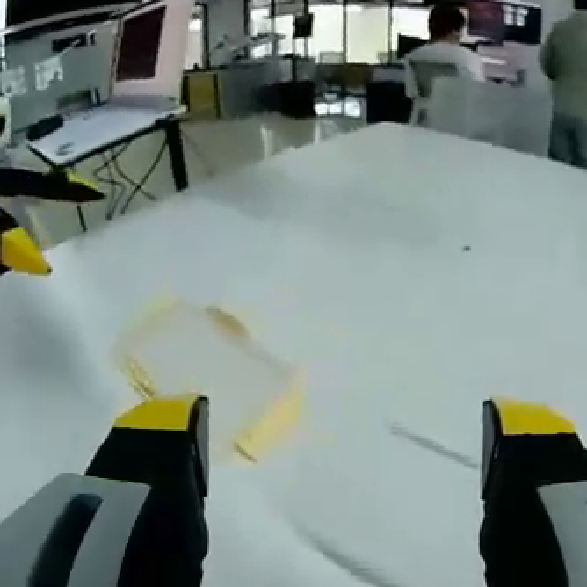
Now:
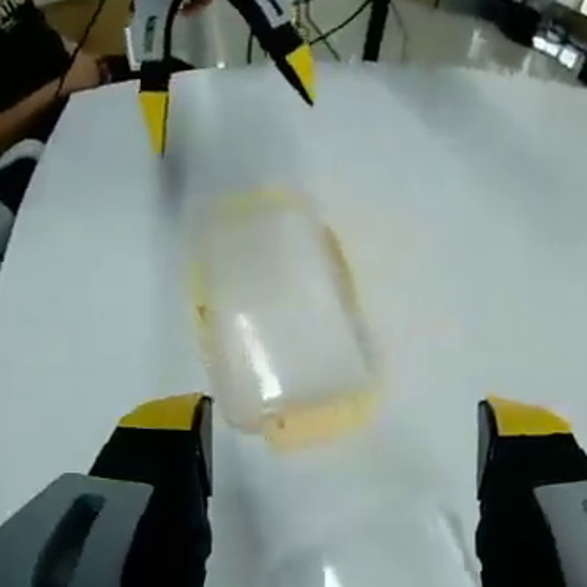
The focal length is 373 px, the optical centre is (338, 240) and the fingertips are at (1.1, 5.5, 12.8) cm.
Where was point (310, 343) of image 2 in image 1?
[241, 386]
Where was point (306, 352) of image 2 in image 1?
[242, 393]
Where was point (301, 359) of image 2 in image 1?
[240, 399]
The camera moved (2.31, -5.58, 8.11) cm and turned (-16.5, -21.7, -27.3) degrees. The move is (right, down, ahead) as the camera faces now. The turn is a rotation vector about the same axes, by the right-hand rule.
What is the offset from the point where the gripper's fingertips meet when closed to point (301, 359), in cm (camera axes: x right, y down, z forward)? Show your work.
In image 1: (240, 399)
Lens distortion: large, but it mostly cancels out here
Corrected for the turn = (240, 399) rotated by (16.5, 21.7, 27.3) degrees = (350, 258)
Parallax in y = 258 - 359 = -101 px
Pixels from centre = 258 - 240 = 18 px
Depth = (focal length · move down - pixels from centre · move ahead) / parallax = (373 · (-5.58) - 18 · 8.11) / (-101) = (-2081.34 - 145.98) / (-101) = -2227.32 / (-101) = 22.1 cm
Right of the camera ≈ -2.3 cm
Down from the camera ≈ 7.4 cm
From the fingertips = (right, down, depth) - fingertips = (-2.3, 7.4, 22.1) - (1.1, 5.5, 12.8) = (-3.4, 1.9, 9.3) cm
Between the fingers? no
